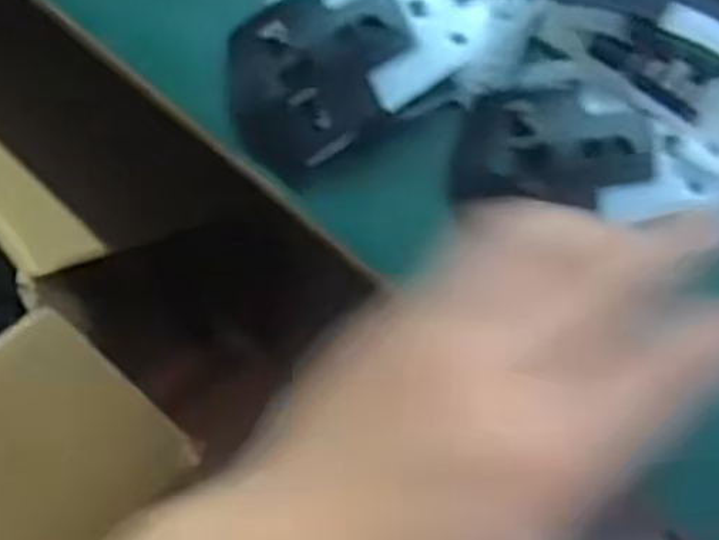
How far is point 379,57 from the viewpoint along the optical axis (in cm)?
34.5

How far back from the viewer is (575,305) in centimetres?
27.6

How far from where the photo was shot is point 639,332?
27.6 centimetres

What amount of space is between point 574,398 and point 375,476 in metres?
0.057

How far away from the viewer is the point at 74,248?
48.1 cm

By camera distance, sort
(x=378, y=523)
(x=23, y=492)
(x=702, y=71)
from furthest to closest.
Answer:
(x=23, y=492)
(x=702, y=71)
(x=378, y=523)

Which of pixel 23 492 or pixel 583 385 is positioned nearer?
pixel 583 385

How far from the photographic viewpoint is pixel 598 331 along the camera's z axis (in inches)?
10.78

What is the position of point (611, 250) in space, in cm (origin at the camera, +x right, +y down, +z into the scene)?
(7.1, -0.6, 28.6)

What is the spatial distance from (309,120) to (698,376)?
0.157 meters

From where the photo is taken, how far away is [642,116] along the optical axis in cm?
34.1

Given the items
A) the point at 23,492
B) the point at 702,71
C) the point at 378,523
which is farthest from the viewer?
the point at 23,492

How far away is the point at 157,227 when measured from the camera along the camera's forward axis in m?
0.509

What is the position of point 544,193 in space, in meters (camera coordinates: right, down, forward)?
(0.063, -0.026, 0.349)

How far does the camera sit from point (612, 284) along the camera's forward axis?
0.280 m

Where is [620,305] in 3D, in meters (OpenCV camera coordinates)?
(0.071, 0.010, 0.278)

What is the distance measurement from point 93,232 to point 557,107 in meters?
0.249

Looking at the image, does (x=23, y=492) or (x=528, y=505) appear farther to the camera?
(x=23, y=492)

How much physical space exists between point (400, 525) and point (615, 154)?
0.149 metres

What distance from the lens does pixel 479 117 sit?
14.31 inches

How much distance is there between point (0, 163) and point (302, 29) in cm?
20.6

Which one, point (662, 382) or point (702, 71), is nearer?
point (662, 382)
